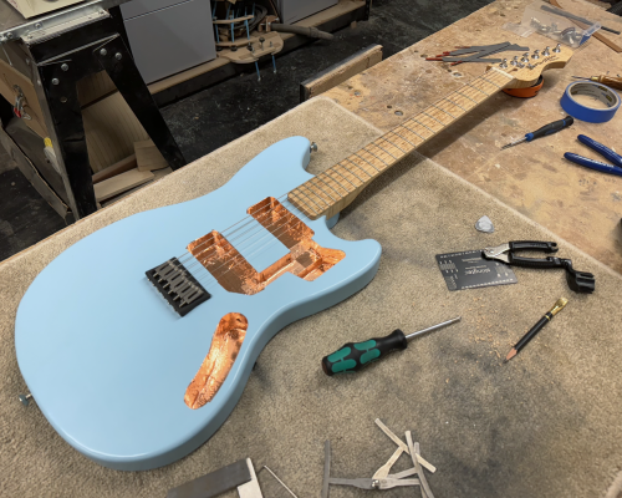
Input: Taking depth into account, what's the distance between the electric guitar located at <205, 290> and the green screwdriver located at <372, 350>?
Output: It comes to 21.5 centimeters.
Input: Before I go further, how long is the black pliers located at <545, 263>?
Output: It comes to about 15.6 centimeters.
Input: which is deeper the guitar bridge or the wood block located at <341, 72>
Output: Probably the wood block.
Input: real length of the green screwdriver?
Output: close to 17.5 centimeters
